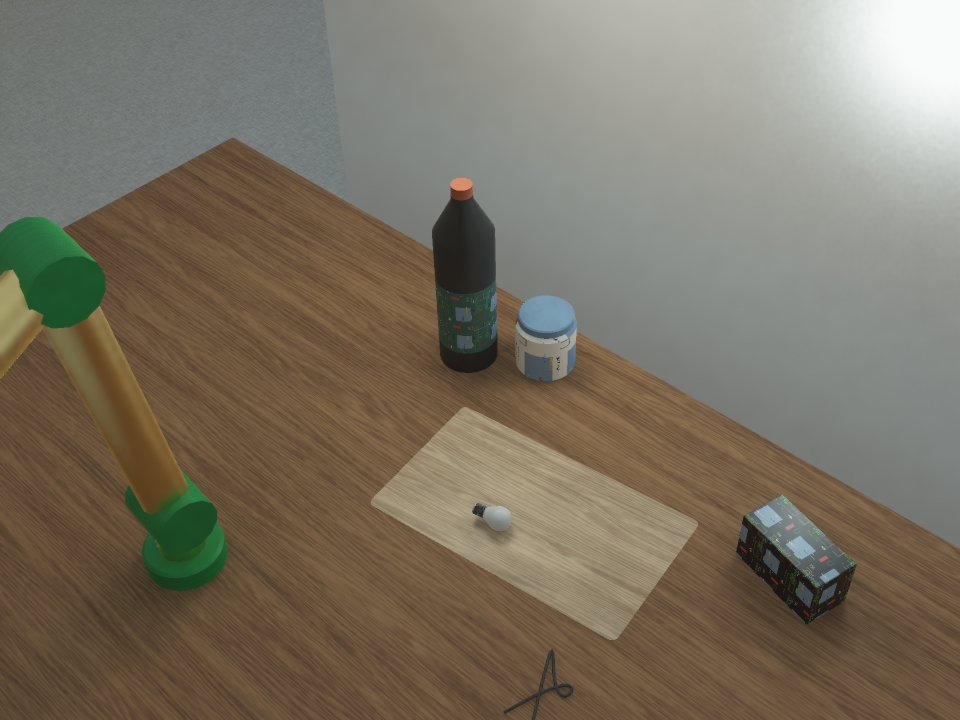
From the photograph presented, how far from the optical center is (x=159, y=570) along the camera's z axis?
4.751 feet

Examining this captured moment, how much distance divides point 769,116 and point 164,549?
1.020 m

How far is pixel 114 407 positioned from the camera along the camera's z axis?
1246 millimetres

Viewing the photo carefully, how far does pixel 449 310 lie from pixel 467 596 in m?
0.425

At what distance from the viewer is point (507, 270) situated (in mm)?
2307

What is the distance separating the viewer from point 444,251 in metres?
1.591

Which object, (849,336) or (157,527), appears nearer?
(157,527)

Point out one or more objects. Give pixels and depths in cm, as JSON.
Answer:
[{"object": "bulb", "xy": [493, 516], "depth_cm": 150.4}, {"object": "jar", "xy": [546, 338], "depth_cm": 166.0}]

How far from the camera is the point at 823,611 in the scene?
1411mm

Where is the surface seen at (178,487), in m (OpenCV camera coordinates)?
(-0.359, 0.152, 1.381)

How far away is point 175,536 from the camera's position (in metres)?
1.398

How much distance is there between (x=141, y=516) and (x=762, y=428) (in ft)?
3.624

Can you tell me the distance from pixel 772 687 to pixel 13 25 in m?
3.550

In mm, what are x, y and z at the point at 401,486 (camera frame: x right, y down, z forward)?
(-107, 172, 1582)

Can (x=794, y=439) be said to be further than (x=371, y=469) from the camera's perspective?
Yes

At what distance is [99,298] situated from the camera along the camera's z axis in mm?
1141

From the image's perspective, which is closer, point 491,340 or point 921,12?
point 921,12

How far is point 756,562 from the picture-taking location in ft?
4.761
